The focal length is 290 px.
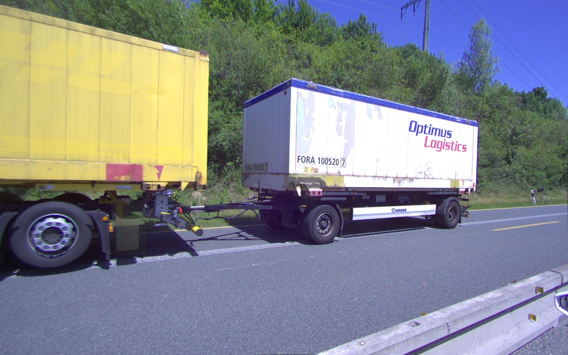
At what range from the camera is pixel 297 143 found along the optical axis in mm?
7659

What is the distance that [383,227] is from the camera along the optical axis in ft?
29.0

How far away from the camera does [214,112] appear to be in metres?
5.25

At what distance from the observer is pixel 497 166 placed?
25.0 meters

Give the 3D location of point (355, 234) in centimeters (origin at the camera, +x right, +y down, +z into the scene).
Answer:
(170, 129, 717)

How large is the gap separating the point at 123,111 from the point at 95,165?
90 centimetres

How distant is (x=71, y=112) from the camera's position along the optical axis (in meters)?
4.19

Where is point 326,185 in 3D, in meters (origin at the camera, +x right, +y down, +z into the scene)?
(0.91, 0.14, 6.62)

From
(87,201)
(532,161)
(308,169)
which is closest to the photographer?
(87,201)

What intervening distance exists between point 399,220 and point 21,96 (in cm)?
1009

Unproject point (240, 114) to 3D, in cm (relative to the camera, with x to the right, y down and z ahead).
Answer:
(-87, -119, 552)

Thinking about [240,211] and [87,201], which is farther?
[240,211]

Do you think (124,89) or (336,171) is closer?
(124,89)

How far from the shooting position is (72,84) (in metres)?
4.20

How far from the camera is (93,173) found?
4336 mm

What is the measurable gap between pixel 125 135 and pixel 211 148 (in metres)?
1.36

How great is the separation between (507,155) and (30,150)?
107ft

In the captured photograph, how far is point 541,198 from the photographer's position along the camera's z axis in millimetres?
22619

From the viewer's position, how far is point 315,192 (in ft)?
25.0

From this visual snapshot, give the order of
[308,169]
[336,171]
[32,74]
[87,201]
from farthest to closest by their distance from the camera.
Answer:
[308,169]
[336,171]
[87,201]
[32,74]

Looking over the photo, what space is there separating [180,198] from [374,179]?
465 cm

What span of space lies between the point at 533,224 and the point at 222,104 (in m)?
11.0

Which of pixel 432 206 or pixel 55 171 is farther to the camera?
pixel 432 206
